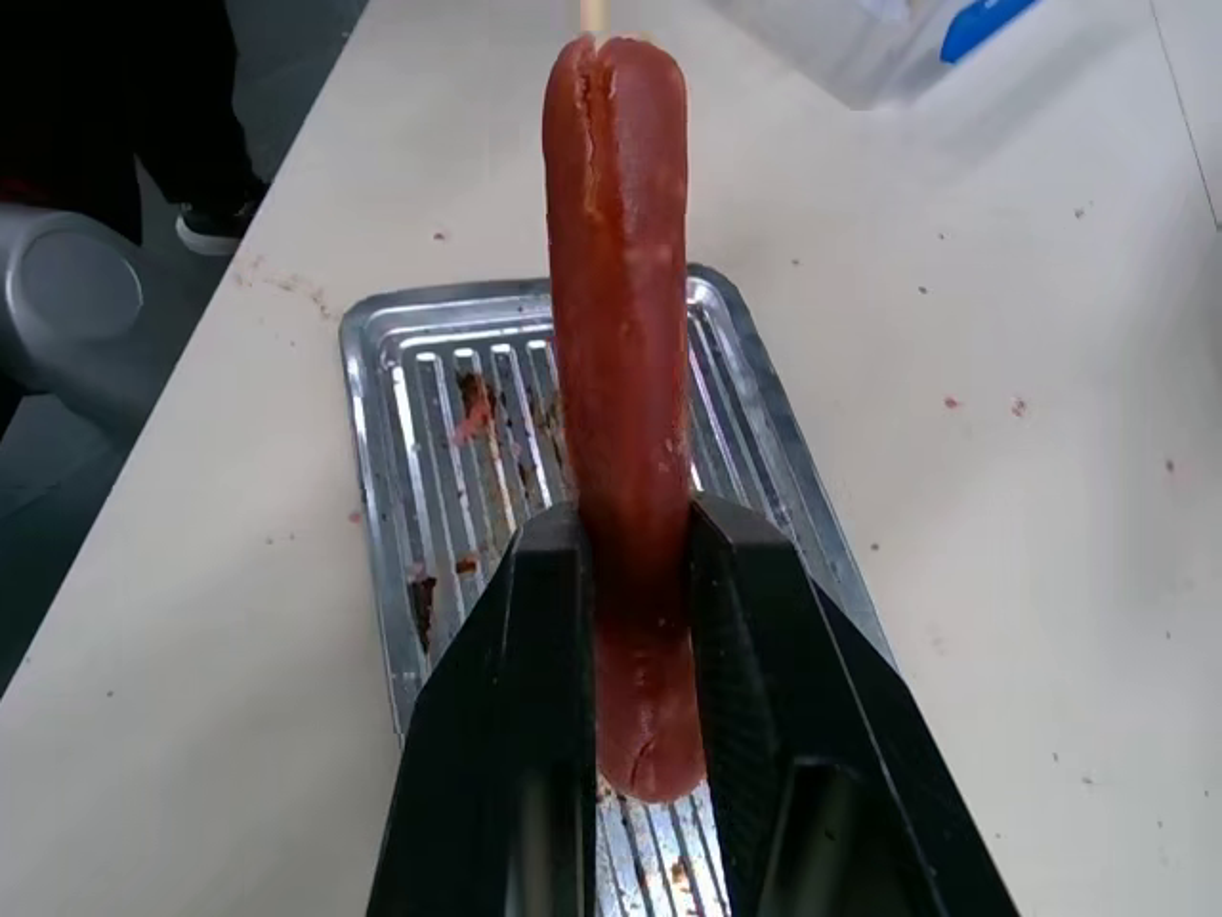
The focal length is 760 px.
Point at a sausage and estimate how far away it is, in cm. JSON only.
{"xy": [617, 96], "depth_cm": 8.0}
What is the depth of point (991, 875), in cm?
5.3
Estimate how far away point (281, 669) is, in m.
0.201
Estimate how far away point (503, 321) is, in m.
0.255
